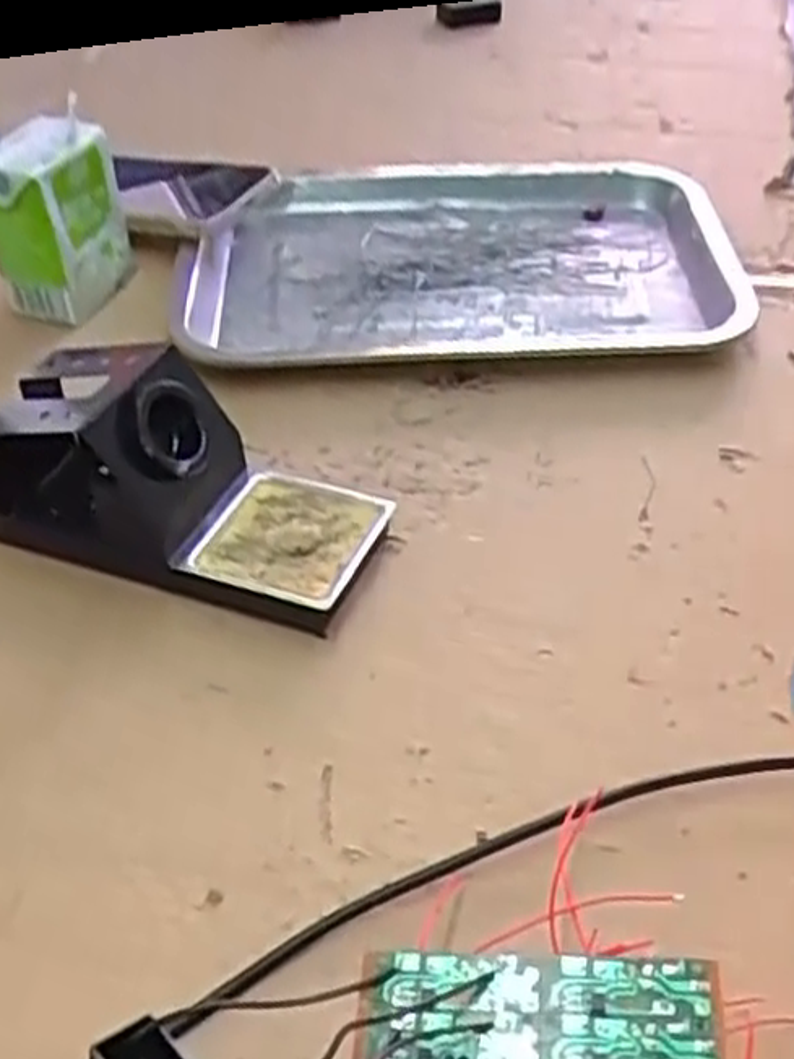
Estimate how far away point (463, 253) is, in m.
0.636
